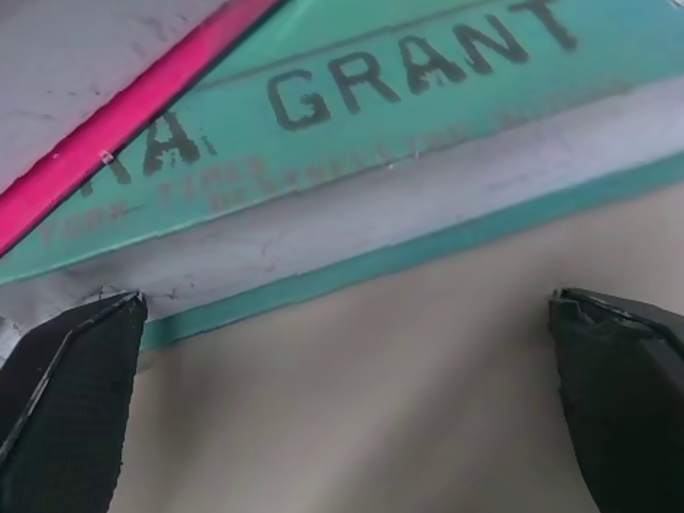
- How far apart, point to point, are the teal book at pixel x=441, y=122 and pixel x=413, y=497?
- ~2.4 inches
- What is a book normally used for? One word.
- Reading
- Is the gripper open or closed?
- The gripper is open.
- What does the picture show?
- A teal book with a pink-edged item on top lies on a pale surface, with two dark gripper fingers in front.
